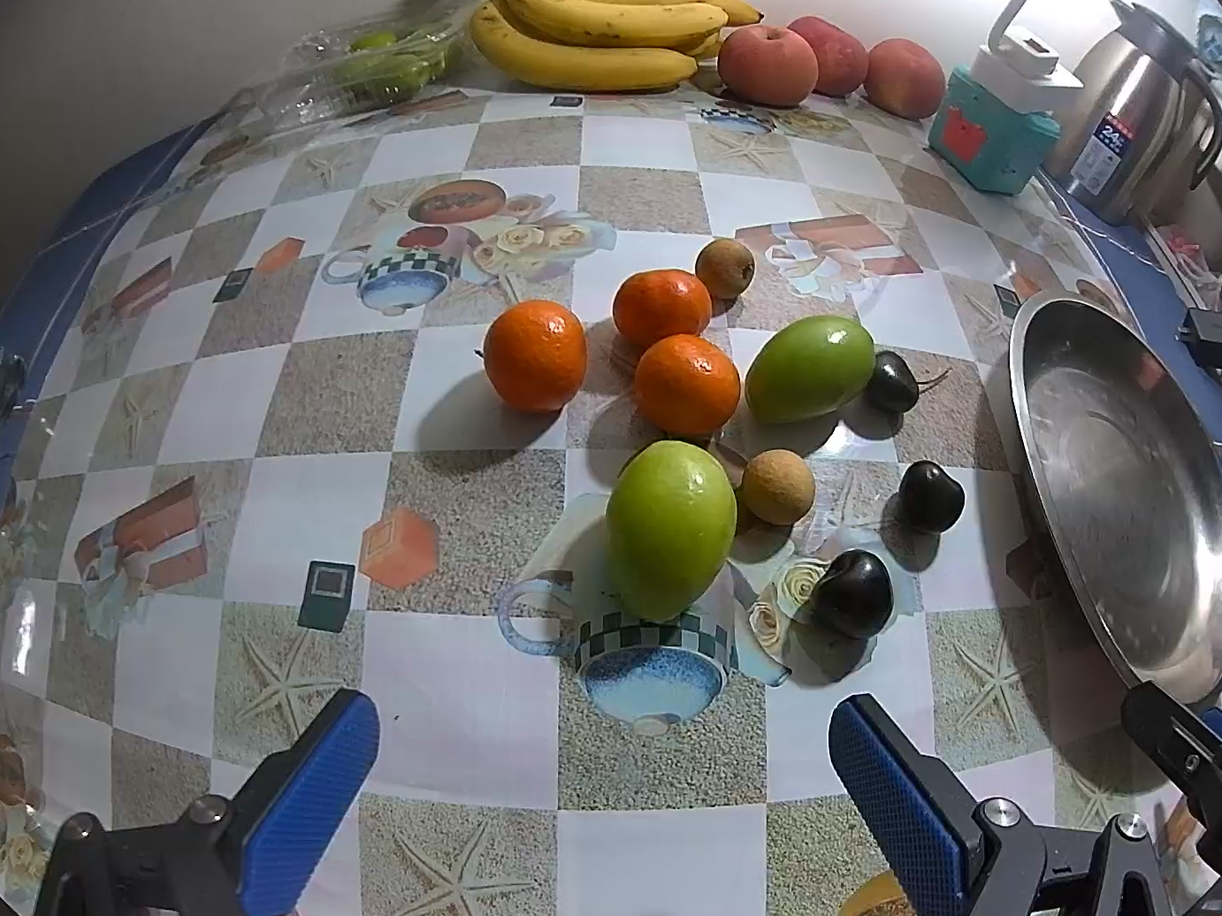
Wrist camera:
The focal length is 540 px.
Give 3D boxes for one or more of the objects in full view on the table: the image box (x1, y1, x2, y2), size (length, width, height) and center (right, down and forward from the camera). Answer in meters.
- green jujube fruit: [606, 440, 737, 622]; [0.049, 0.036, 0.034]; [0.016, 0.025, 0.165] m
- green jujube fruit: [745, 315, 874, 424]; [0.052, 0.031, 0.032]; [0.073, -0.031, 0.196] m

